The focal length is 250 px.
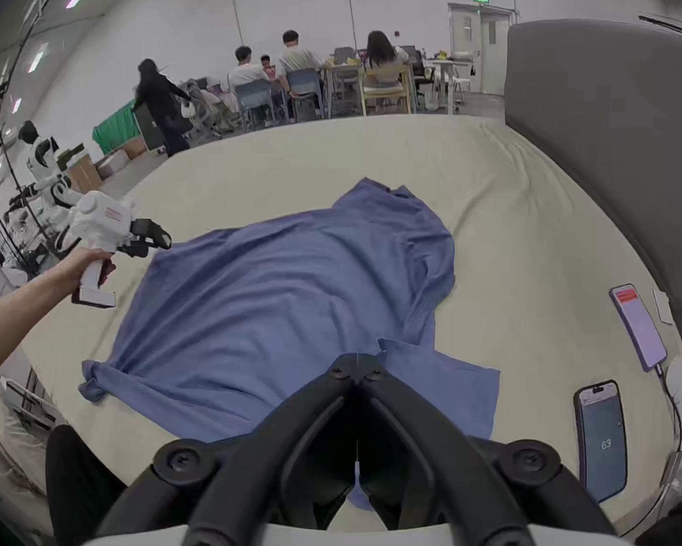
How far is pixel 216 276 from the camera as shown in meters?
0.43

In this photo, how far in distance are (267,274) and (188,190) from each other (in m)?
0.66

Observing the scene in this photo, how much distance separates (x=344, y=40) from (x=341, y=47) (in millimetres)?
175

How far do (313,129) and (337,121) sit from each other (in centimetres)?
14.7

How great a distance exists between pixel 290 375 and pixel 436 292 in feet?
0.73

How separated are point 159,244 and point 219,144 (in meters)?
1.07

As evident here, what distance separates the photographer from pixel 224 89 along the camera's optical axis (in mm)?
3233

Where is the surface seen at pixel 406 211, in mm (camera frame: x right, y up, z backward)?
(125, 115, -458)

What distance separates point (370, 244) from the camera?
1.334 feet

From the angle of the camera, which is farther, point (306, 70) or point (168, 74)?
point (168, 74)

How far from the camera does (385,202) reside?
1.577 ft

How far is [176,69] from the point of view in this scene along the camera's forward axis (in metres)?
4.20

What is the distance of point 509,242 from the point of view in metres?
0.39

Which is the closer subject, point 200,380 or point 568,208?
point 200,380

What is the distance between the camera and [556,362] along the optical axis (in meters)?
0.24

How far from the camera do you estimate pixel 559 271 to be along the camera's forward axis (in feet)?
1.06

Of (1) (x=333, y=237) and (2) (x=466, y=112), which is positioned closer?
(1) (x=333, y=237)

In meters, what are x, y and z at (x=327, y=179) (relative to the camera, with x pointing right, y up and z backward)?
(-0.037, 0.249, -0.639)

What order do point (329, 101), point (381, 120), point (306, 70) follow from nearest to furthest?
point (381, 120) < point (306, 70) < point (329, 101)

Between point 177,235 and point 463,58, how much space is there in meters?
3.23

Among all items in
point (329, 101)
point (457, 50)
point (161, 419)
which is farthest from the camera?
point (457, 50)

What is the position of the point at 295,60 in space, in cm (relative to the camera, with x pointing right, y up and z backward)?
(-56.8, 239.4, -215.9)

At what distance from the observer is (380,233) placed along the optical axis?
42.4 centimetres
